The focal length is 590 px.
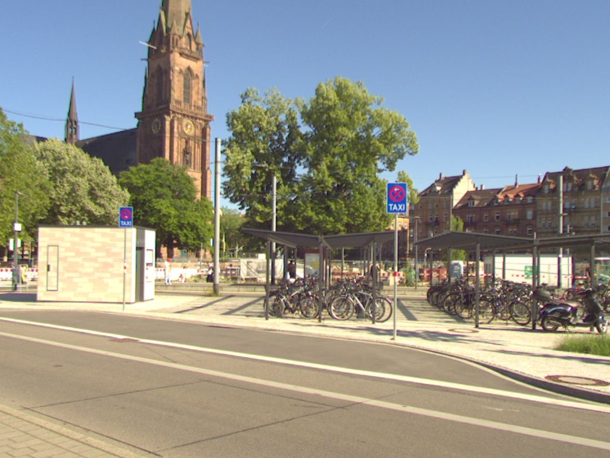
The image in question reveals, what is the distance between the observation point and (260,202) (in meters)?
65.9

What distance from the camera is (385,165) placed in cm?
6118

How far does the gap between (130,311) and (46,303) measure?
4558 millimetres

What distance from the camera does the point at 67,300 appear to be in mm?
21869

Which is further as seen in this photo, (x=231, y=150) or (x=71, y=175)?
(x=71, y=175)

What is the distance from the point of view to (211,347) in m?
11.3

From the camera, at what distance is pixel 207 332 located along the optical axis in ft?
44.9

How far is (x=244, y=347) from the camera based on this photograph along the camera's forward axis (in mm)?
11399

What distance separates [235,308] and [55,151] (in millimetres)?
58625

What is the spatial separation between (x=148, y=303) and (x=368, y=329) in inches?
456

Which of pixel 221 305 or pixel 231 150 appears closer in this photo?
pixel 221 305

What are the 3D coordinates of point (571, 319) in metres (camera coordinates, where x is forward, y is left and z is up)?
(15.56, -6.85, -2.26)

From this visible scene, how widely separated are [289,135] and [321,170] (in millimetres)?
10054

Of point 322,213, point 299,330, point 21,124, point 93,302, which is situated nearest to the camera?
point 299,330

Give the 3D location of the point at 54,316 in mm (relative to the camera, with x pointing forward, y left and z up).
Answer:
(17267, 7440, -2515)

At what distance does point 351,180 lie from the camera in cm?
5799

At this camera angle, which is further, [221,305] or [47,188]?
[47,188]

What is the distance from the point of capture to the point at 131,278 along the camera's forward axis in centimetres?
2193

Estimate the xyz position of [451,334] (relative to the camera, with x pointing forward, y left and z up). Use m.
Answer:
(14.90, -3.64, -2.55)

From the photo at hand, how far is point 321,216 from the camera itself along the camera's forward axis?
59794 millimetres

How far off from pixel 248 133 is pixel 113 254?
140 feet

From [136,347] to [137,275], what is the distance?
41.0ft

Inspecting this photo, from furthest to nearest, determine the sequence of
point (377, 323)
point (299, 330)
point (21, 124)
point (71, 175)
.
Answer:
1. point (71, 175)
2. point (21, 124)
3. point (377, 323)
4. point (299, 330)
